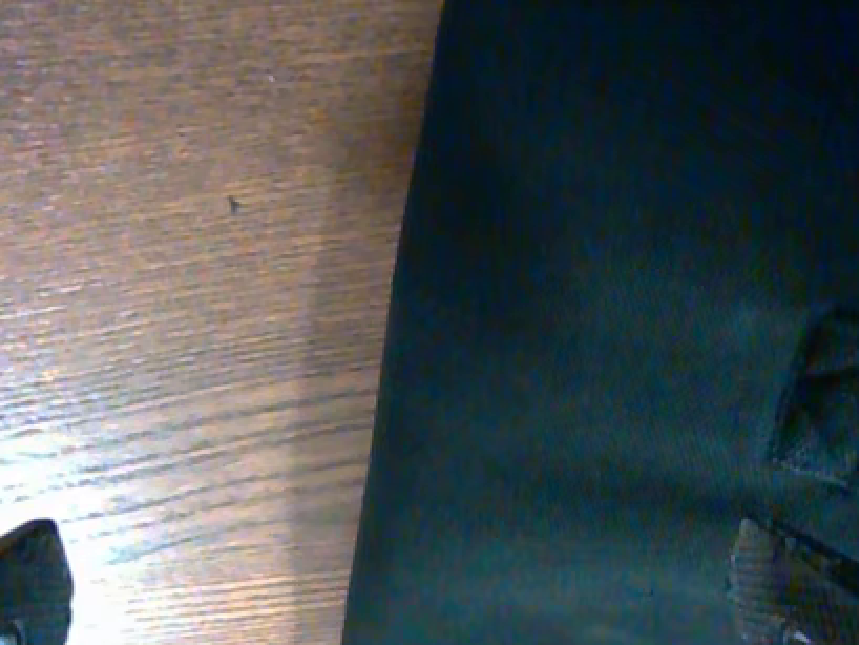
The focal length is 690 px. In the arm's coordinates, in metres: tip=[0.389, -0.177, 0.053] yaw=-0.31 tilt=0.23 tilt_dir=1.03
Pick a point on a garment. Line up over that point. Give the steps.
Garment: at (731, 307)
Going straight down, the gripper lands at: (387, 414)
Offset right in the picture ≈ 0.069 m
Offset up in the picture ≈ 0.025 m
Picture right, in the arm's axes = (cos(yaw), sin(yaw)) = (cos(-0.31), sin(-0.31)) = (0.952, -0.305)
Picture up, in the arm's axes = (-sin(yaw), cos(yaw)) = (0.305, 0.952)
Move = offset right × picture right + offset up × picture up = 0.069 × (0.952, -0.305) + 0.025 × (0.305, 0.952) = (0.073, 0.003) m
Goal = tip + move = (0.389, -0.177) + (0.073, 0.003) = (0.462, -0.174) m
Distance to move = √(0.073² + 0.003²) = 0.073 m
Lined up already (within 0.02 m)? 0.073 ≥ 0.02, so no
